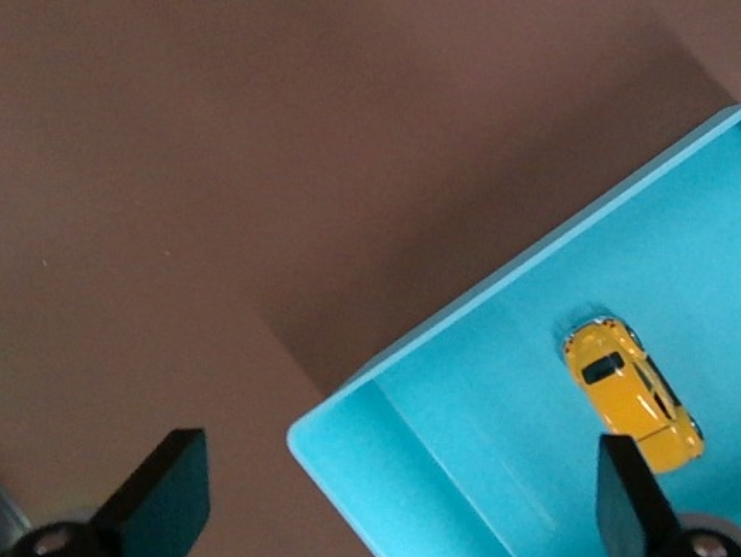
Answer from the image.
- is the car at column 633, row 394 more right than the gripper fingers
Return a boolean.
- True
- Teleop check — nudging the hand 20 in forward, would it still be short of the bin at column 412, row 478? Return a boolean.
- False
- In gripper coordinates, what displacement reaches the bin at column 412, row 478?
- It's 0.013 m left, 0.150 m down and 0.258 m forward.
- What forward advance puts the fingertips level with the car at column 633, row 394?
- It's 0.219 m.
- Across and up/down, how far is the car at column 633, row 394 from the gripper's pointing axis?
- The sideways and vertical offset from the gripper's axis to the car at column 633, row 394 is 0.119 m right and 0.076 m down.
